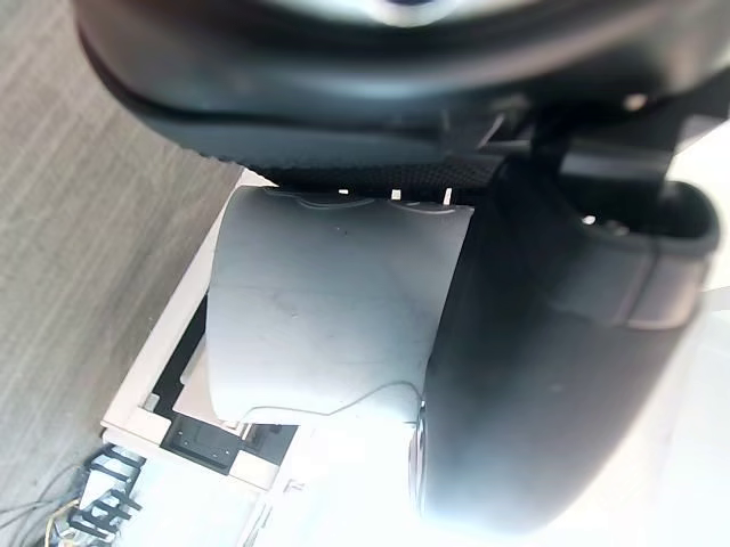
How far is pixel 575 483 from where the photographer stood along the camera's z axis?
0.202 ft

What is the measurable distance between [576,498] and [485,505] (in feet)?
0.056

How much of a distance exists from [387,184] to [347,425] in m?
0.057

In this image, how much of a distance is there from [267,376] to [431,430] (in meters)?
0.037

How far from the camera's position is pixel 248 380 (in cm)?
7.6

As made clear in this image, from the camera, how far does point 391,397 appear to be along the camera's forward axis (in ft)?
0.248

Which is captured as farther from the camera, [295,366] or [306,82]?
[295,366]

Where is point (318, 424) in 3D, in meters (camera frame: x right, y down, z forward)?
(-0.014, 0.031, 0.079)

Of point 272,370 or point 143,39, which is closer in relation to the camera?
point 143,39

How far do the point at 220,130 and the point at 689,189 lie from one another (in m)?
0.069

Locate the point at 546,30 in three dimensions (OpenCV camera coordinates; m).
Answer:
(0.019, -0.030, 0.039)

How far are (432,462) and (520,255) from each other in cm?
4.7

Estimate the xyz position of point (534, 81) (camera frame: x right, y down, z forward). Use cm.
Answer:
(1.9, -2.6, 4.3)

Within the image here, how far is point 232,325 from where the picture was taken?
76 millimetres

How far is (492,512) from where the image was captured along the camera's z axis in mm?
67

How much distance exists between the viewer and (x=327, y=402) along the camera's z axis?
76mm

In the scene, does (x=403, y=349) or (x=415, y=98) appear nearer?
(x=415, y=98)

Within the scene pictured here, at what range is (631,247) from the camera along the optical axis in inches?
1.61

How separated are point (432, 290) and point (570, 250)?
0.118 feet

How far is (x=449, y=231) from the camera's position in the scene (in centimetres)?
8.0

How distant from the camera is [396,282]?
3.01 inches
